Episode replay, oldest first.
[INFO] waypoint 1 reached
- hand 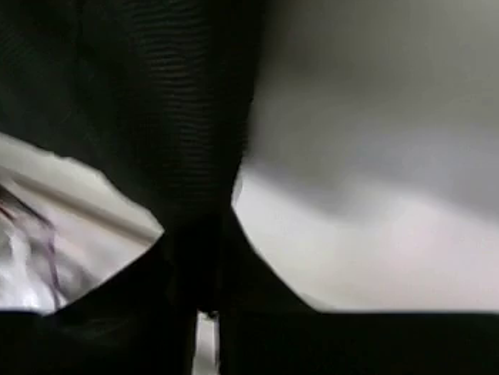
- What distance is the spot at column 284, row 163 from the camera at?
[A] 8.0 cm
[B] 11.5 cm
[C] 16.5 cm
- C
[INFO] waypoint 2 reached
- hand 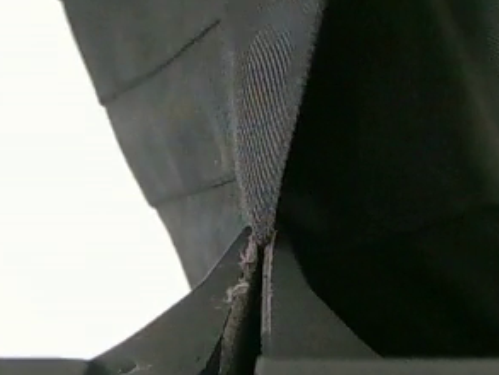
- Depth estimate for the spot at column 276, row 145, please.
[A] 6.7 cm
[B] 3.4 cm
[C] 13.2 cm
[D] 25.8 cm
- C
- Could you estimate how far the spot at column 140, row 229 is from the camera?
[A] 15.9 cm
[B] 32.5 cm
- B
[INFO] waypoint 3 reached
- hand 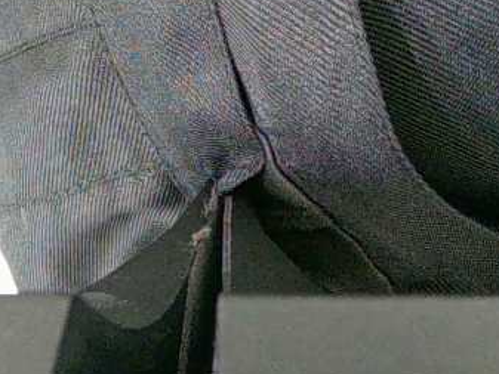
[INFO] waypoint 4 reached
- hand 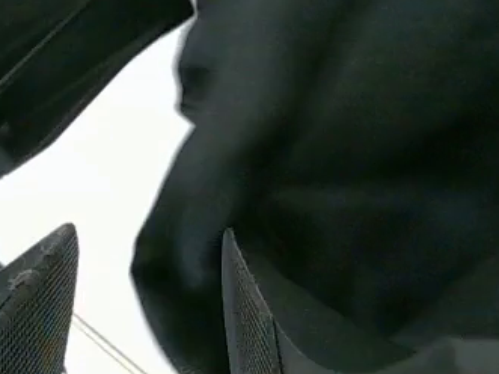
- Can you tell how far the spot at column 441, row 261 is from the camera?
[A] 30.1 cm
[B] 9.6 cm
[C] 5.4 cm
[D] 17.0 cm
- D
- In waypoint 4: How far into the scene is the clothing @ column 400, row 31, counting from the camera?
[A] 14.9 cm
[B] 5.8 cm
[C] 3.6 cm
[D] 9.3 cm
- A
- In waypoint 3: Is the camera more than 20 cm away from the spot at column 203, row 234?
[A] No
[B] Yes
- A
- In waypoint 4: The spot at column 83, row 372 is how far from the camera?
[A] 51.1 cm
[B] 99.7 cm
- A
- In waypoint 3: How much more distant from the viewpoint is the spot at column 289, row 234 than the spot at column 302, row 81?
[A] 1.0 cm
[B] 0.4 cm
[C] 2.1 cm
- C
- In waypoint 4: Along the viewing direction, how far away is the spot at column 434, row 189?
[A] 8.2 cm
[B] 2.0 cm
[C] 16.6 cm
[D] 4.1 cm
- C
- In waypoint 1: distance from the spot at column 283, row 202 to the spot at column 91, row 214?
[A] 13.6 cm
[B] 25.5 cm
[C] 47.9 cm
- B
